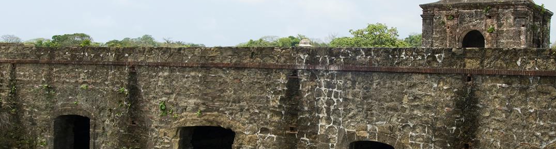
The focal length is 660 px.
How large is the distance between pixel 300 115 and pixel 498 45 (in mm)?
10335

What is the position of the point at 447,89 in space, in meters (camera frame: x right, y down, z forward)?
(2.44, 0.22, 9.43)

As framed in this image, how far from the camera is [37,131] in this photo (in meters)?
14.1

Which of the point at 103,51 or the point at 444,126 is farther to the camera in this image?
the point at 103,51

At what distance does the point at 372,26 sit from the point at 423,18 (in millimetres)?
21707

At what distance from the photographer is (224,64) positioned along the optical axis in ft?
37.7

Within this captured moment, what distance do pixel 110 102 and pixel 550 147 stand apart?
806cm

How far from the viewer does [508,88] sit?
9005 millimetres

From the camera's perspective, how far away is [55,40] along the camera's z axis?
32080mm

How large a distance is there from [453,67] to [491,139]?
1.15 meters

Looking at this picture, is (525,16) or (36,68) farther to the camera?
(525,16)

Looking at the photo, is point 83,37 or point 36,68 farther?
point 83,37

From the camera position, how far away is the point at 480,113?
926cm

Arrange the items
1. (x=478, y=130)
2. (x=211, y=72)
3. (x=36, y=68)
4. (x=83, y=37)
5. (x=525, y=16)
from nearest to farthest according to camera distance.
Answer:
(x=478, y=130) < (x=211, y=72) < (x=36, y=68) < (x=525, y=16) < (x=83, y=37)

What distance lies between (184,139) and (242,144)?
1.34m

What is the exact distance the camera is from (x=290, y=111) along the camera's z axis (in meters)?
10.9

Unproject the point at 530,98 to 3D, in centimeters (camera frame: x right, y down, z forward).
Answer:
(342, 33, 886)

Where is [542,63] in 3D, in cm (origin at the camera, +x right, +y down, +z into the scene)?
(352, -15, 870)

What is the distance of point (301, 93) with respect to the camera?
10778 mm

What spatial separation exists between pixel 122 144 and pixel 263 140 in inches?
124

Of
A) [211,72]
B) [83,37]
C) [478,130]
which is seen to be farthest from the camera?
[83,37]

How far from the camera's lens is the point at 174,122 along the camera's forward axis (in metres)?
12.1

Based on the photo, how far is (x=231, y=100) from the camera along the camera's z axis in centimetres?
1147
